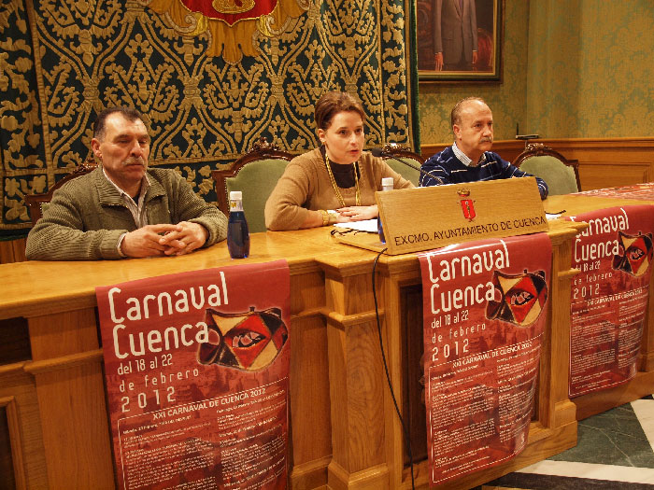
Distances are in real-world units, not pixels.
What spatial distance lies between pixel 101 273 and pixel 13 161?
5.75ft

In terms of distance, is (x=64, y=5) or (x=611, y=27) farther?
(x=611, y=27)

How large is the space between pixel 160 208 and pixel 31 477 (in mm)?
936

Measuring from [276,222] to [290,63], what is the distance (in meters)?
1.73

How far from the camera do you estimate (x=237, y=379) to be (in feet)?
4.91

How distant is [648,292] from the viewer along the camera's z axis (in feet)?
7.79

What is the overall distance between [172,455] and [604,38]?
4.53 metres

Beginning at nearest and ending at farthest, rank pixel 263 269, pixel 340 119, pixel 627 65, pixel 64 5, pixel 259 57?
pixel 263 269 < pixel 340 119 < pixel 64 5 < pixel 259 57 < pixel 627 65

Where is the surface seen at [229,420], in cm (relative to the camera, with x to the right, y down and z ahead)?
(-24, 44, 149)

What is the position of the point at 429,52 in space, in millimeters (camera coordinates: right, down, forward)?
(760, -1430, 4453)

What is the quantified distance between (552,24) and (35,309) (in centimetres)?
473

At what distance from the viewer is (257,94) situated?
3559 mm

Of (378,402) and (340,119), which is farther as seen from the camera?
(340,119)

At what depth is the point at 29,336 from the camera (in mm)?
1329

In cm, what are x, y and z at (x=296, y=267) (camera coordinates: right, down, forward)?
(-8, 6, 160)

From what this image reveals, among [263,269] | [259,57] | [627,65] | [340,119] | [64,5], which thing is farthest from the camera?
[627,65]

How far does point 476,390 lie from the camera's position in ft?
5.58

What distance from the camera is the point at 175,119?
3352mm

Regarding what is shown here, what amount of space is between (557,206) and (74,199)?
1794mm

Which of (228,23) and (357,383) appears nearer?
(357,383)

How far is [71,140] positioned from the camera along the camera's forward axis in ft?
10.1

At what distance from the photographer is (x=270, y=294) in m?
1.54

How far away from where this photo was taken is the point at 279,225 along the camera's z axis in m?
2.23
